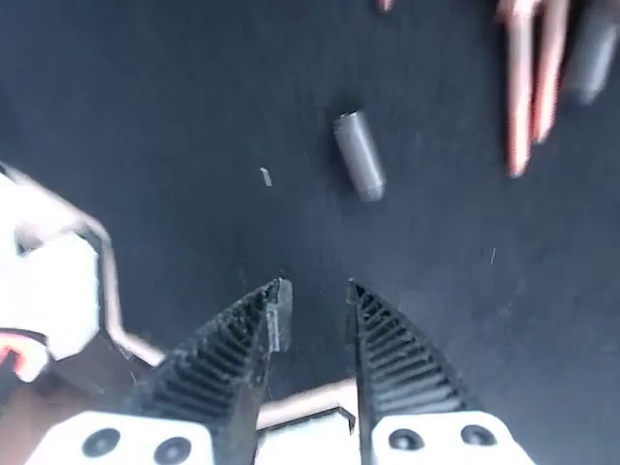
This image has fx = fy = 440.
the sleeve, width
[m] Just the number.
0.017
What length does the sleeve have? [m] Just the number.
0.047
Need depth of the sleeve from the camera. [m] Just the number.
0.216
